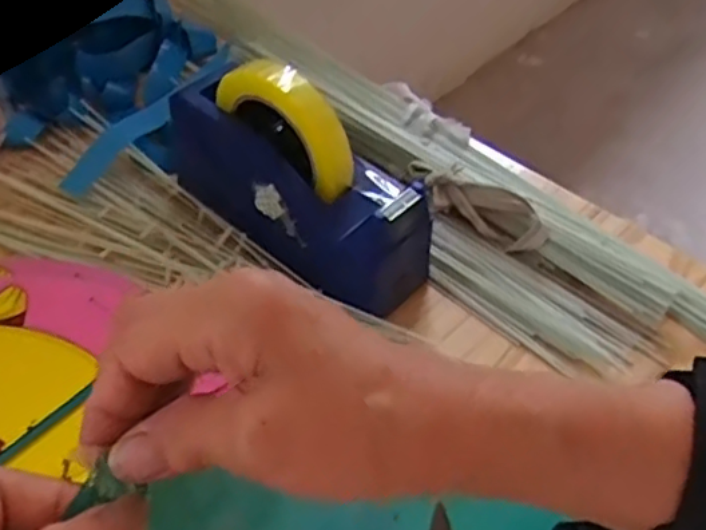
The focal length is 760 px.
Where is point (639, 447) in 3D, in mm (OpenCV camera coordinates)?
(84, 53, 222)

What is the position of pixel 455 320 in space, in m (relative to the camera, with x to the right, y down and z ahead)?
(0.072, 0.039, 0.536)

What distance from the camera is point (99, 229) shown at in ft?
1.828

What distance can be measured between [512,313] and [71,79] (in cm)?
43.0

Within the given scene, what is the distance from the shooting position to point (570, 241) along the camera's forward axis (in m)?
0.549

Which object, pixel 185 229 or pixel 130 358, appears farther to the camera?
pixel 185 229

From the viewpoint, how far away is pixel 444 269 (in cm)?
55.3

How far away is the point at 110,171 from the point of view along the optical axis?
0.594 meters

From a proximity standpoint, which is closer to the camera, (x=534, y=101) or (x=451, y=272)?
(x=451, y=272)

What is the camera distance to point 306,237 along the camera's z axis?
0.518m

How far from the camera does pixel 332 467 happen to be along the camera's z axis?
218 mm

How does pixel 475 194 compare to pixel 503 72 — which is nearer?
pixel 475 194

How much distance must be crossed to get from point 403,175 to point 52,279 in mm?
281

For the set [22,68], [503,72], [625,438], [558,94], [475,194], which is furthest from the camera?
[503,72]

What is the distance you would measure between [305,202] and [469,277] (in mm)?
133

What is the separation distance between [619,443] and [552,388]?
0.024 meters

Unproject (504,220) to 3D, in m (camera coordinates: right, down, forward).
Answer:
(0.113, -0.033, 0.566)

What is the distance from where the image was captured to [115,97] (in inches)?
26.38

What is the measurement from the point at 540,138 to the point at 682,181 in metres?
0.295

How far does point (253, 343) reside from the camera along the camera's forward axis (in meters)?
0.226

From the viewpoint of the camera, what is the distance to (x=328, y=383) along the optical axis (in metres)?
0.220

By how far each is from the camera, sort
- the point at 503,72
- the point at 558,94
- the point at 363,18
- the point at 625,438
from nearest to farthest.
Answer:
the point at 625,438, the point at 558,94, the point at 503,72, the point at 363,18
